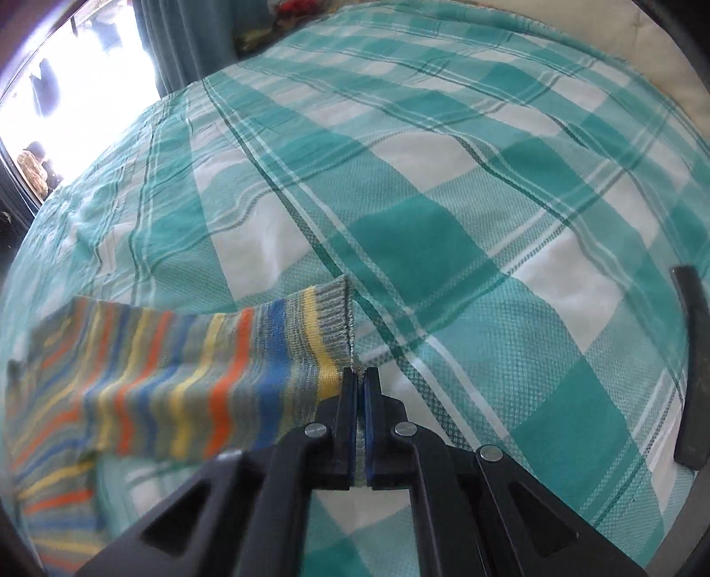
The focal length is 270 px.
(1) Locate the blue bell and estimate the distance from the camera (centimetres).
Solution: No blue bell visible
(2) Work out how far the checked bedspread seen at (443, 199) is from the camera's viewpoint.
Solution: ~20.1 centimeters
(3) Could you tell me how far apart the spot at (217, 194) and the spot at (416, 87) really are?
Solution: ~33.7 centimeters
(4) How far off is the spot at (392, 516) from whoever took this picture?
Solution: ~11.0 centimeters
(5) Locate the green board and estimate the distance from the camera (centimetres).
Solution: Not visible
